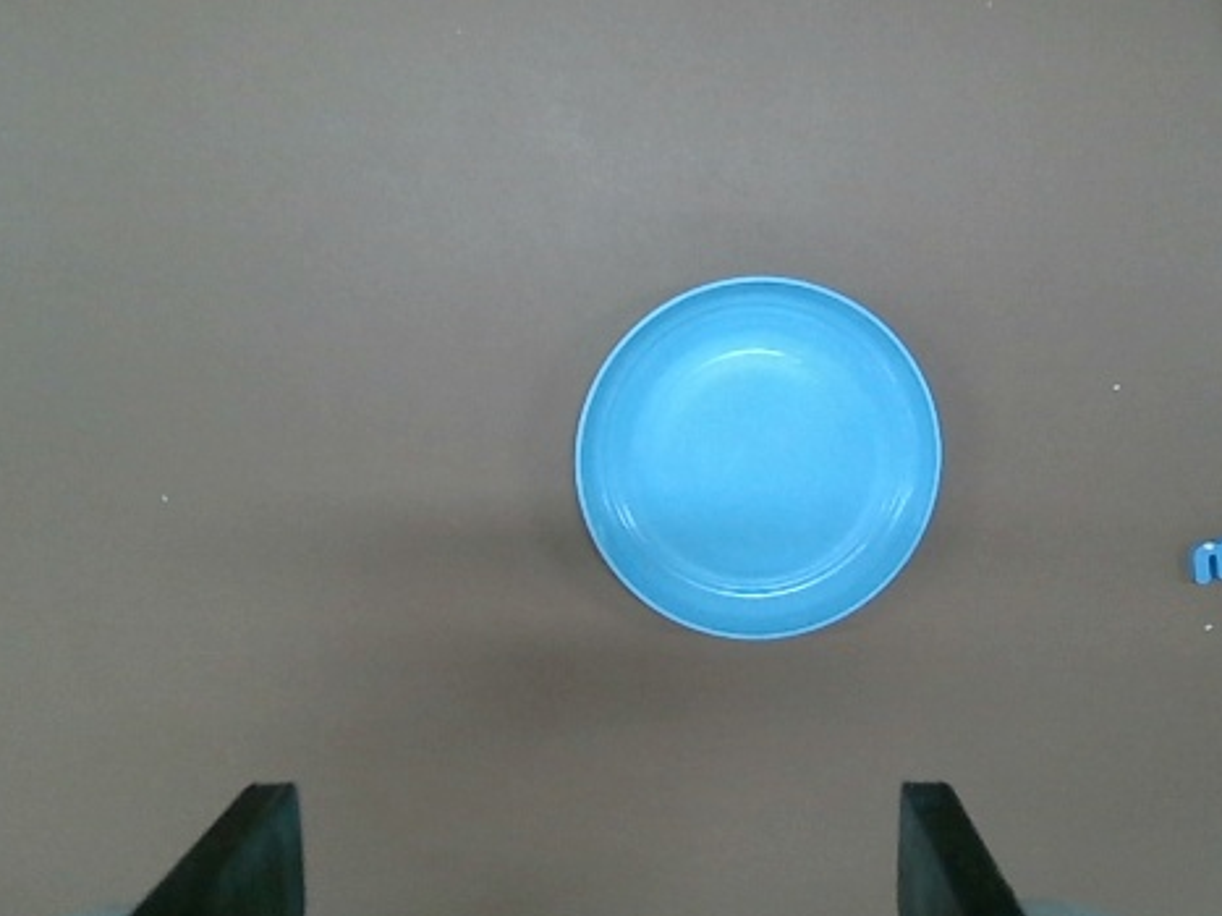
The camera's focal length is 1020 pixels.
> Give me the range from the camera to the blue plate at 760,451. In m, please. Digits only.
0.563
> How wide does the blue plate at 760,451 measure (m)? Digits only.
0.197
